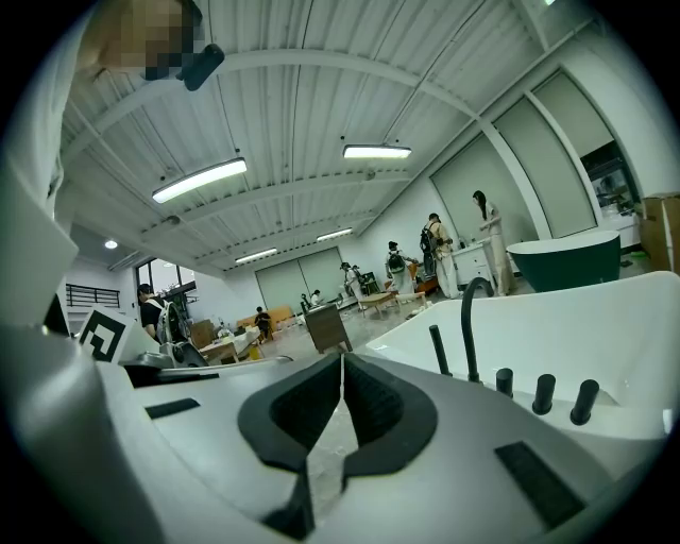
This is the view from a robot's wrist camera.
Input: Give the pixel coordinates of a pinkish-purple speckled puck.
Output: Pinkish-purple speckled puck not found
Input: Locate a faucet and estimate the distance from the camera (cm).
Output: [468, 318], 32 cm
